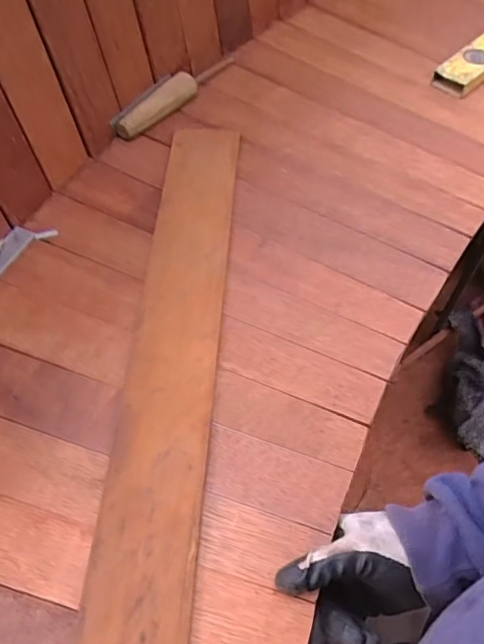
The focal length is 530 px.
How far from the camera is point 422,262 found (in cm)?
55.5

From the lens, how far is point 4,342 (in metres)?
0.498

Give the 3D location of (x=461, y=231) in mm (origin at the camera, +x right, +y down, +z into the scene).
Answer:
(234, -95, 580)

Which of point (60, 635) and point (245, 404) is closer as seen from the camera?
point (60, 635)

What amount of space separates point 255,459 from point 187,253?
0.233 metres

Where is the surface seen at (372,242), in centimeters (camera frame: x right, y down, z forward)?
(13.8, -8.3, 57.1)

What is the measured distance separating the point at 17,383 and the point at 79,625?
21.6 cm

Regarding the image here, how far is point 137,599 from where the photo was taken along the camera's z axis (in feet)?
1.189

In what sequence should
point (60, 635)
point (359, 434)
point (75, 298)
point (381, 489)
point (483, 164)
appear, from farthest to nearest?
point (381, 489) → point (483, 164) → point (75, 298) → point (359, 434) → point (60, 635)

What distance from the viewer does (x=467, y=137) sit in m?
0.662

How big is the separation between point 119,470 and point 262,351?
16.8 cm

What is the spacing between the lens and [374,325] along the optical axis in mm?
510

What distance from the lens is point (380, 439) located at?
4.268ft

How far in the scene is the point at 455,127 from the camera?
2.217ft

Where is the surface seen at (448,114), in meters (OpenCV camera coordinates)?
(0.258, -0.257, 0.694)

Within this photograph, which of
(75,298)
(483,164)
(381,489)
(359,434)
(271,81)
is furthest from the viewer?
(381,489)

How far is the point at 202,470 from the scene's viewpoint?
42.4 cm

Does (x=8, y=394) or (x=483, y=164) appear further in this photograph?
(x=483, y=164)

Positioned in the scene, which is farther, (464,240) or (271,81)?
(271,81)

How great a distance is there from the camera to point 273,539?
1.302 feet

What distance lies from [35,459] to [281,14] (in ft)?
2.385

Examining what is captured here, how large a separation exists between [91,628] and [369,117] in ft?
2.083

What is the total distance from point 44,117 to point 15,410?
1.024ft
